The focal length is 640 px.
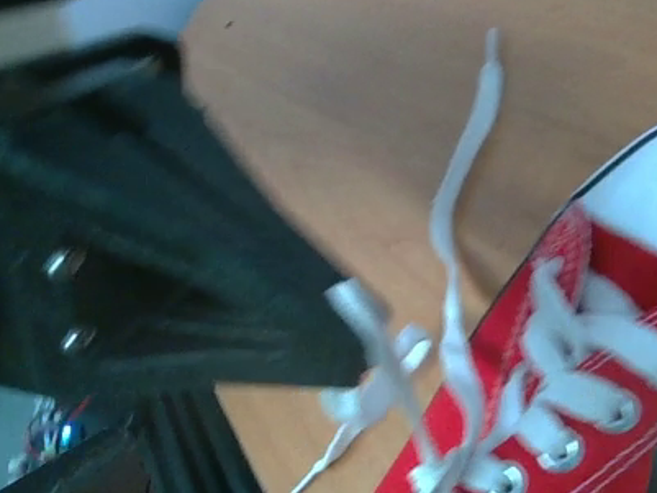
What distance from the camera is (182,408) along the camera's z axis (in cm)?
38.5

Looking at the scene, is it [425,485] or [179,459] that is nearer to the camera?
[425,485]

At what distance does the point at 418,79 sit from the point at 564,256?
181 mm

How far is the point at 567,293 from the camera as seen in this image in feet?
0.57

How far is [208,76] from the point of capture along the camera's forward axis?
56.1 centimetres

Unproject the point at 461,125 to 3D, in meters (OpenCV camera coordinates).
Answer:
(0.063, -0.057, 0.299)

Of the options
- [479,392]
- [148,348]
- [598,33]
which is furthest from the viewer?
[598,33]

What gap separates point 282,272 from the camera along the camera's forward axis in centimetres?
12.8

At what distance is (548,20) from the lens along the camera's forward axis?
28.3 centimetres

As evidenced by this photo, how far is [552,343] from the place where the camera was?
0.17m

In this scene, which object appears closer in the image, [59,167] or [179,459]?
[59,167]

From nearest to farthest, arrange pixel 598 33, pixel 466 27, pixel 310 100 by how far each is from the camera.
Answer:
1. pixel 598 33
2. pixel 466 27
3. pixel 310 100

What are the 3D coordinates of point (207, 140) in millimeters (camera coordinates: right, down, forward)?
(-26, -23, 143)

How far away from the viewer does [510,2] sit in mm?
307

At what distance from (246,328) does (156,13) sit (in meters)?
0.63

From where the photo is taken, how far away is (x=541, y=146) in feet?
0.84

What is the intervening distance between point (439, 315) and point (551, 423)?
11.3 cm

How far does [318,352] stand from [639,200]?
101 millimetres

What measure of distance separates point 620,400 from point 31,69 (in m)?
0.15

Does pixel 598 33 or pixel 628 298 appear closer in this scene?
pixel 628 298

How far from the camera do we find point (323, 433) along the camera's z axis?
0.29 m

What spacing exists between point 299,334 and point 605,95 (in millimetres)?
180

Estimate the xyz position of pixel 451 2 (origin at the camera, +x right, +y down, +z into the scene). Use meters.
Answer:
(0.067, -0.133, 0.343)
